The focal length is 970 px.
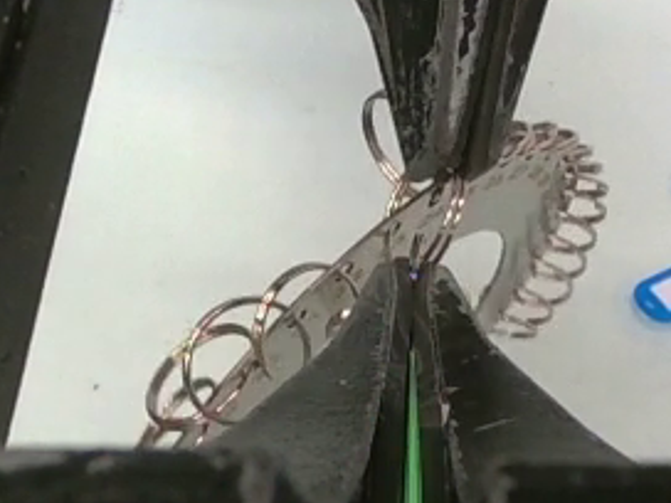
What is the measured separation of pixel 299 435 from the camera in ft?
0.28

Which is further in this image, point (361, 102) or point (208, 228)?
point (361, 102)

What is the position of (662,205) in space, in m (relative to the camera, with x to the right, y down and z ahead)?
(0.156, -0.022, 0.449)

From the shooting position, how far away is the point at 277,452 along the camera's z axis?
81 mm

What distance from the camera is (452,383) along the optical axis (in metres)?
0.10

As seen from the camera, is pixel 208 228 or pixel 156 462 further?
pixel 208 228

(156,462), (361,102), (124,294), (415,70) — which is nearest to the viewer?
(156,462)

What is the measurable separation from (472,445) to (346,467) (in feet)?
0.04

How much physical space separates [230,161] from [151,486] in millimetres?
393

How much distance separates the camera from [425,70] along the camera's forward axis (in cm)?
15.1

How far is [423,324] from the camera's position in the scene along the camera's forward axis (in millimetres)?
117

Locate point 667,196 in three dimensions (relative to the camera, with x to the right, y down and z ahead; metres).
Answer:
(0.160, -0.026, 0.451)

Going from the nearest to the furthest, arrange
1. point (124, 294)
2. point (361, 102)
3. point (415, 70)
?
point (415, 70) < point (124, 294) < point (361, 102)

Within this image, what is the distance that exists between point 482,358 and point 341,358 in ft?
0.05

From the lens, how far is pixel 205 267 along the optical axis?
1.312ft

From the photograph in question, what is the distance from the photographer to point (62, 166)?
0.42m

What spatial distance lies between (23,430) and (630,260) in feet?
0.86

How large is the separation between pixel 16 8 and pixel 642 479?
0.45 metres

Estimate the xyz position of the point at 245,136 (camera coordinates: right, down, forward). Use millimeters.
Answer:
(-39, -51, 431)

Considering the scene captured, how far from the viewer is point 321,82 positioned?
1.479 ft

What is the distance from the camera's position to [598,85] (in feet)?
1.56

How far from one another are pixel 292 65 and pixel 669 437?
0.24 m
